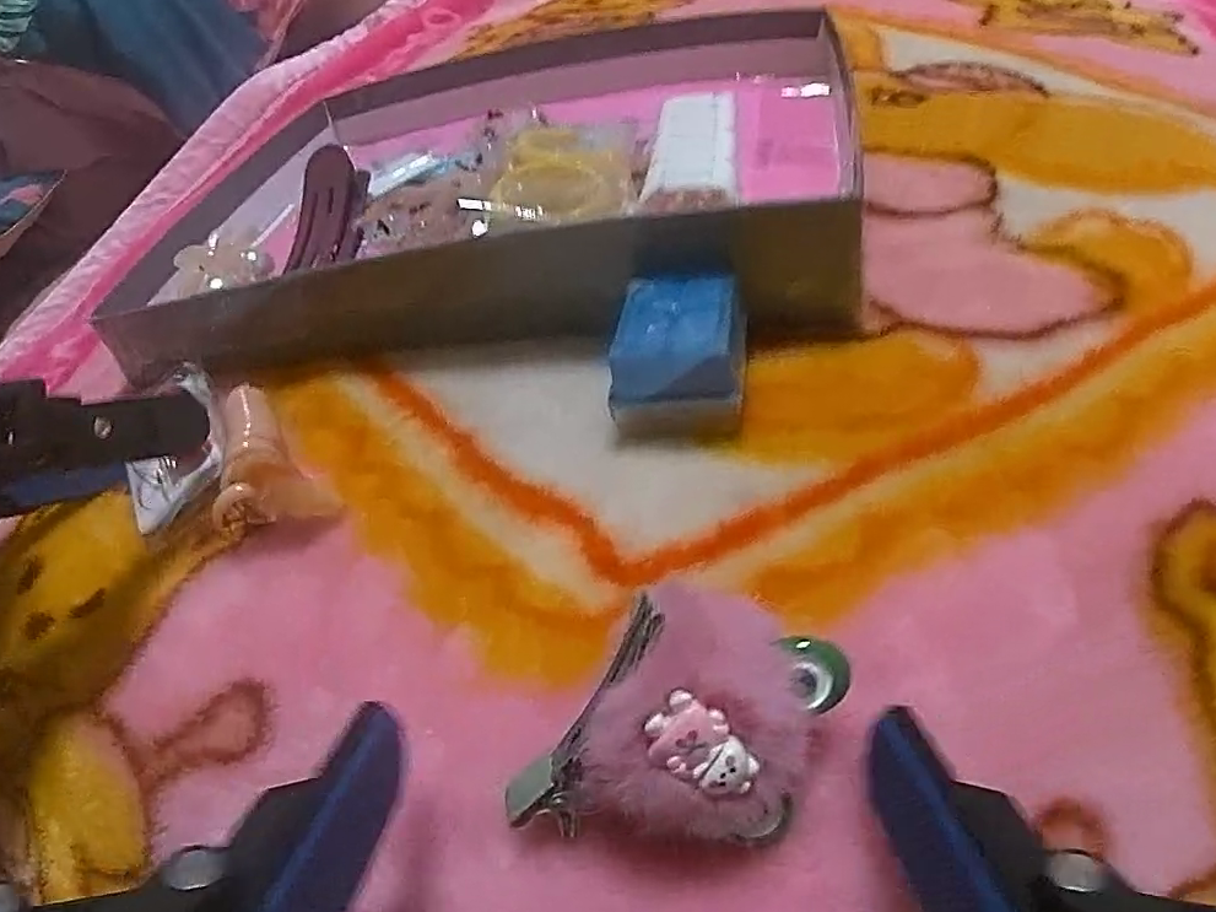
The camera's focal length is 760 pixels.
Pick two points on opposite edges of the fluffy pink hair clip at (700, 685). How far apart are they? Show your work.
True size ≈ 3.8 cm
Edges: (639, 828), (738, 599)
Size in the image = √((738 − 639)² + (828 − 599)²) = 249 px
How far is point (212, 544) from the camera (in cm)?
19.1
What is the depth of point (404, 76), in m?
0.368
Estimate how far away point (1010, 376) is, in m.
0.179
